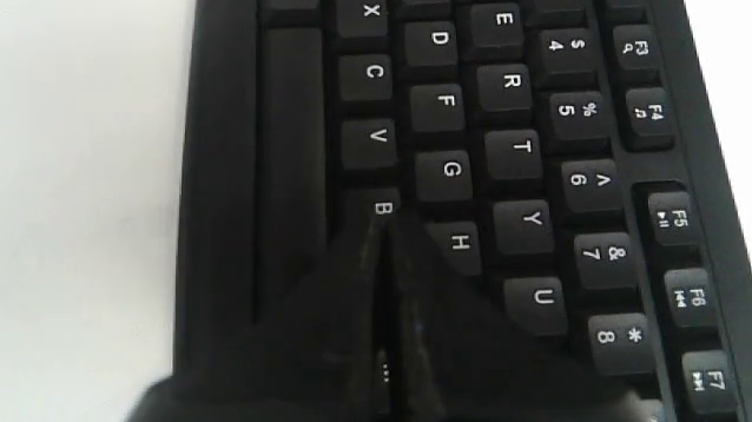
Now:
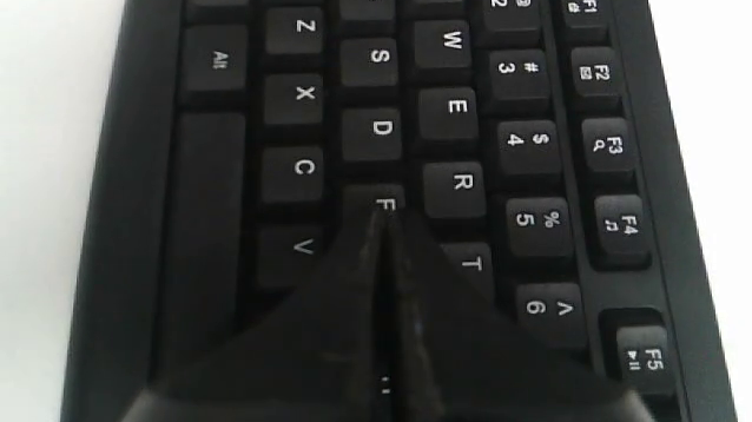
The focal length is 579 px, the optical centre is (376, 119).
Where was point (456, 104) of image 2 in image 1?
[503, 17]
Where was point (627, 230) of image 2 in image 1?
[654, 118]
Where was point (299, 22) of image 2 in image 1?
out of view
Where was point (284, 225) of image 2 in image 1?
[361, 120]
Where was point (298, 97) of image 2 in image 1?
[366, 13]
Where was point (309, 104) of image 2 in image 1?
[375, 19]
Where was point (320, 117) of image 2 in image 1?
[385, 30]
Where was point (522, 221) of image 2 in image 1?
[564, 112]
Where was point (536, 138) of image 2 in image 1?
[574, 44]
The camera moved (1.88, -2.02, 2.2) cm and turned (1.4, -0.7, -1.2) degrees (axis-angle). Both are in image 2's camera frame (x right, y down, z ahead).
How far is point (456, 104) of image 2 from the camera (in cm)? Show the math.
Same point in image 1: (503, 17)
Lens distortion: small
Without the rotation = (503, 17) rotated by (-1.4, 0.7, 1.2) degrees = (512, 34)
Parallax in y = 34 - 104 = -70 px
Pixels from centre = 34 - 119 = -85 px
Depth = (focal length * move down - pixels from centre * move ahead) / parallax = (579 * (-2.02) - (-85) * 2.2) / (-70) = (-1169.58 - (-187)) / (-70) = -982.58 / (-70) = 14.0 cm
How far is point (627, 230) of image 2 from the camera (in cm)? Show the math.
Same point in image 1: (654, 118)
Lens distortion: small
Without the rotation = (654, 118) rotated by (-1.4, 0.7, 1.2) degrees = (663, 138)
Parallax in y = 138 - 230 = -92 px
Pixels from centre = 138 - 119 = 19 px
Depth = (focal length * move down - pixels from centre * move ahead) / parallax = (579 * (-2.02) - 19 * 2.2) / (-92) = (-1169.58 - 41.8) / (-92) = -1211.38 / (-92) = 13.2 cm
